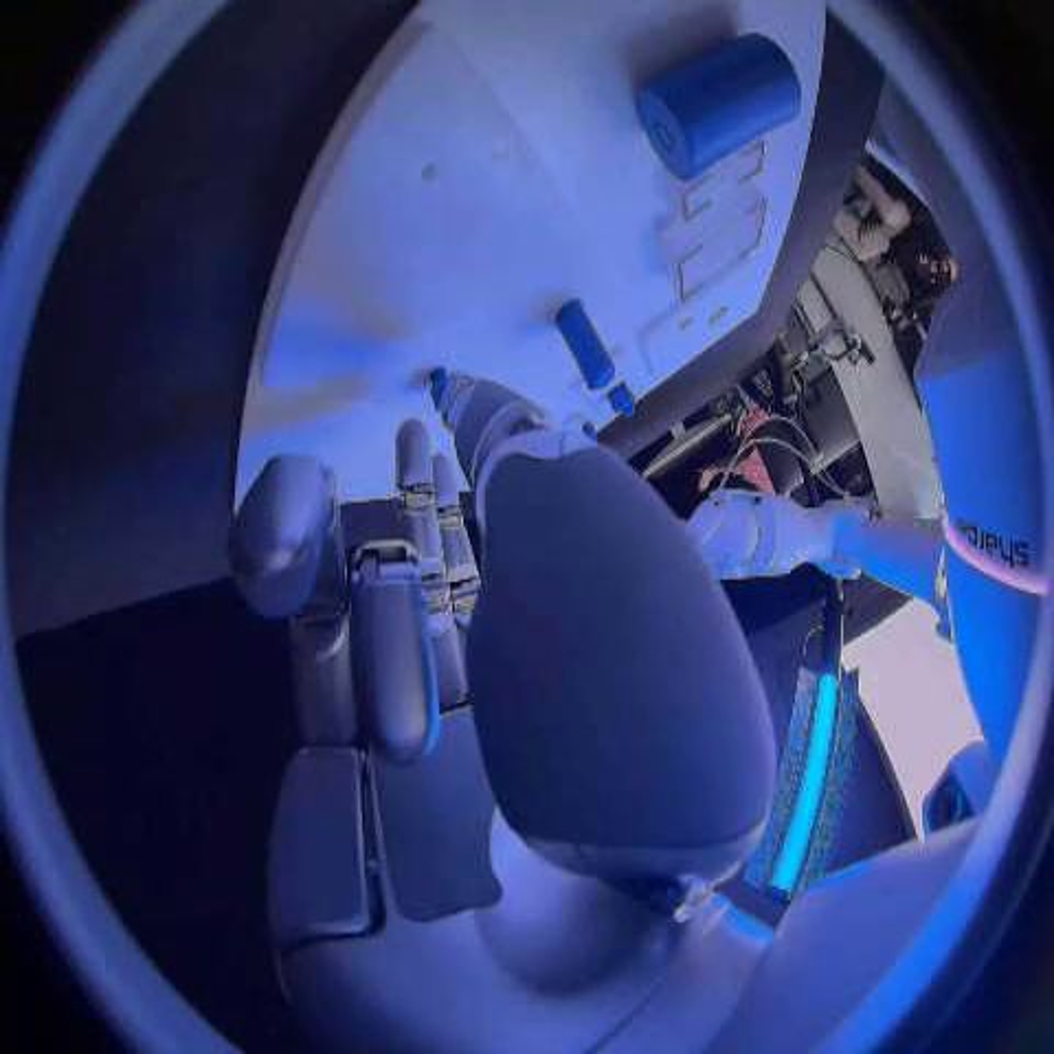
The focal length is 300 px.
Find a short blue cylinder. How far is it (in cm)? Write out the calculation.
Position in the image: (572, 319)
Opposite edges: (564, 303), (605, 385)
Size in the image = √((605 − 564)² + (385 − 303)²) = 92 px
Physical size ≈ 4.3 cm
Distance = focal length × physical size / size in the image = 300 × 4.3 / 92 = 14.0 cm
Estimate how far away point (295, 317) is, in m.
0.075
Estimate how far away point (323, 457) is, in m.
0.150
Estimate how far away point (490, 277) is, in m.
0.111
